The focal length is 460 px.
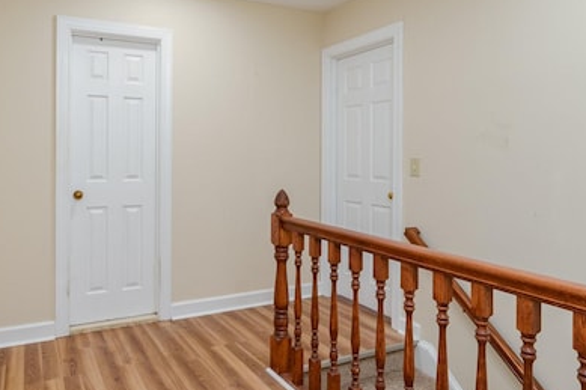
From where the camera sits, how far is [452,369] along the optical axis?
301cm

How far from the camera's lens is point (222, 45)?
3.47 metres

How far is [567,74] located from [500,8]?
555 mm

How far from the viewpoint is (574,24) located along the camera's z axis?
89.0 inches

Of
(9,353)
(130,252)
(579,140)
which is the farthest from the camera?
(130,252)

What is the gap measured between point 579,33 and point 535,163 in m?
0.65

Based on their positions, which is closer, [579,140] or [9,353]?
[579,140]

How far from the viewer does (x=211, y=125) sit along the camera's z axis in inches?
137

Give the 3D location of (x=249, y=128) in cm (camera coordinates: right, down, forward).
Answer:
(-36, -54, 365)

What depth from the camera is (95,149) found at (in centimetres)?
308

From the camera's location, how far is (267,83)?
3.71 meters

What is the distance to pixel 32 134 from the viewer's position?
9.29 ft

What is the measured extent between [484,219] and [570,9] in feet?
3.79

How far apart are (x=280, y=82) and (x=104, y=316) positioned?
225cm

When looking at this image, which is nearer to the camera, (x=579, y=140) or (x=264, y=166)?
(x=579, y=140)

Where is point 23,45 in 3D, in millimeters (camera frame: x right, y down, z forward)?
(-1733, -957, 2768)

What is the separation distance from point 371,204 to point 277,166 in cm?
81

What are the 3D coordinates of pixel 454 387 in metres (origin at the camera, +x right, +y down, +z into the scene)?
(0.97, 1.16, 2.96)

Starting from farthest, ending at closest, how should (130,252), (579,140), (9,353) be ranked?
1. (130,252)
2. (9,353)
3. (579,140)

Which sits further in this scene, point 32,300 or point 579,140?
point 32,300

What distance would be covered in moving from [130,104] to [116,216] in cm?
80

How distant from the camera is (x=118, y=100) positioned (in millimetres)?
3141

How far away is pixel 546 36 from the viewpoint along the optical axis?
2.38 metres
